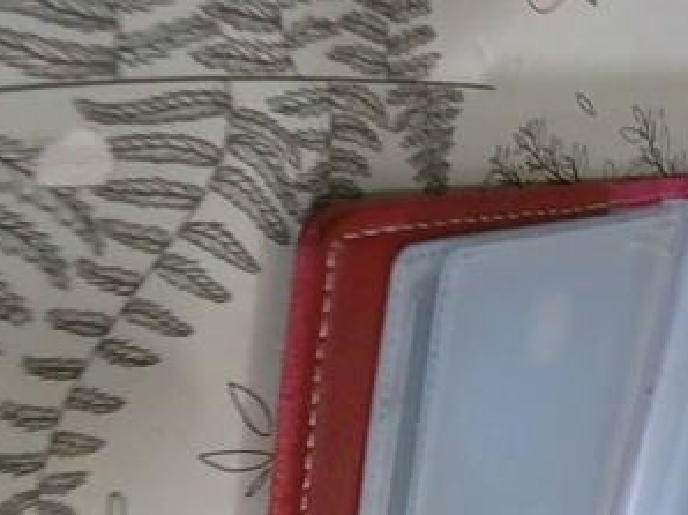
[INFO] depth to pixel column 155, row 301: 10cm
[INFO] depth to pixel column 624, row 354: 15cm
[INFO] depth to pixel column 522, row 292: 12cm
[INFO] depth to pixel column 444, row 476: 13cm
[INFO] depth to pixel column 382, row 151: 11cm
[INFO] depth to pixel column 430, row 430: 12cm
[INFO] distance pixel column 243, row 442 to pixel column 624, row 354: 7cm
